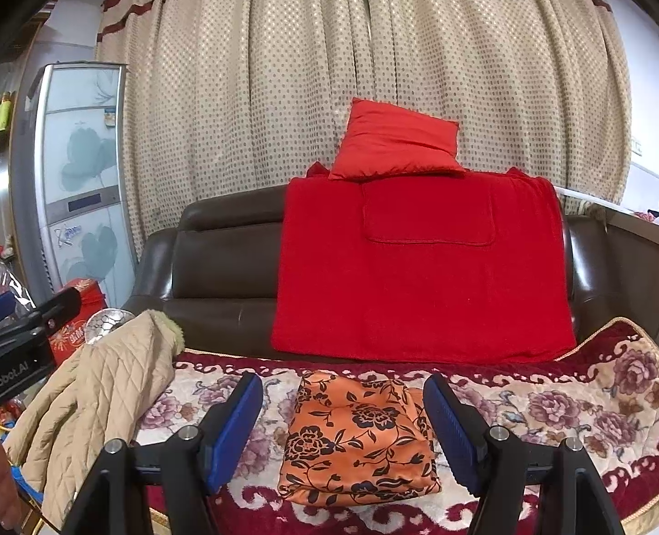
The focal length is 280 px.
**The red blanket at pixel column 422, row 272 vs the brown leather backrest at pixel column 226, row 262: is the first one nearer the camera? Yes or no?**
Yes.

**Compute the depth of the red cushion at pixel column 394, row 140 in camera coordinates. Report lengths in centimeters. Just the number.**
83.7

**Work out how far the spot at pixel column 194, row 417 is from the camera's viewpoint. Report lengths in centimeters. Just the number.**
48.3

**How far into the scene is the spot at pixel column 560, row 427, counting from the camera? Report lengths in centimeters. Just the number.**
32.7

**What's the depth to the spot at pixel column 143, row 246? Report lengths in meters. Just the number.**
1.084

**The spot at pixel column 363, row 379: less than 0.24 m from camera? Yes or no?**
No.

